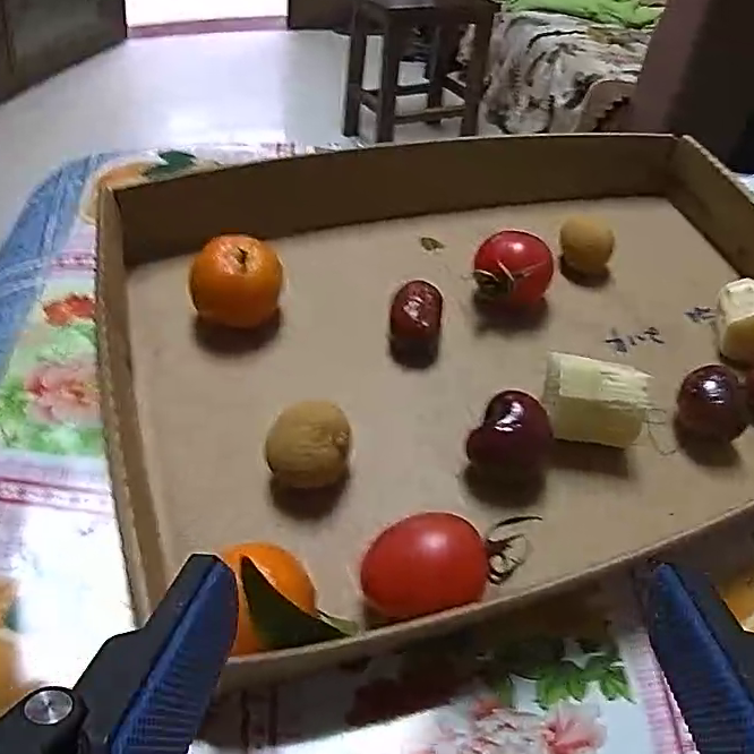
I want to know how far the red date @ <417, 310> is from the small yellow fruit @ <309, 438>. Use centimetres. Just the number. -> 7.4
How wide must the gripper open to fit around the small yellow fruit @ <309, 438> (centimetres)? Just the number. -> 2.6
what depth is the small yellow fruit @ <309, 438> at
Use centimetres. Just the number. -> 20.5
